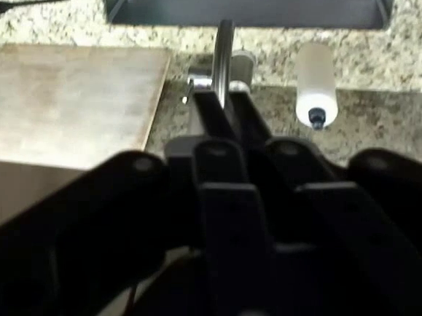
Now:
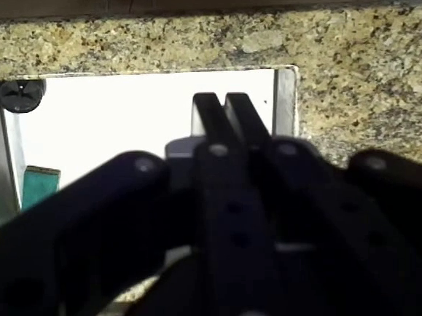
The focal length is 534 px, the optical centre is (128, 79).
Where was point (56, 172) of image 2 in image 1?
out of view
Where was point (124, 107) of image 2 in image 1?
out of view
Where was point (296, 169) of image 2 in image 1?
on the gripper
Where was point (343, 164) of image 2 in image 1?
out of view
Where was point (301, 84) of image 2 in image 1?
out of view
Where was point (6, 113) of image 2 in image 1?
out of view
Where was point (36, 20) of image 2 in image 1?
out of view
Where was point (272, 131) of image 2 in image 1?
out of view
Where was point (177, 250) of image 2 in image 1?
on the gripper
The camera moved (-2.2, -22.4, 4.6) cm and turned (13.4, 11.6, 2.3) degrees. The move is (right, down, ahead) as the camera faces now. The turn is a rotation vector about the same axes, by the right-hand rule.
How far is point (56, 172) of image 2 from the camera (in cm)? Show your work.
In image 1: out of view, so can't triangulate
Depth by eye ≈ 108.9 cm
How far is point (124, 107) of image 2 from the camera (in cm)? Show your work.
In image 1: out of view, so can't triangulate
Depth by eye ≈ 103.0 cm
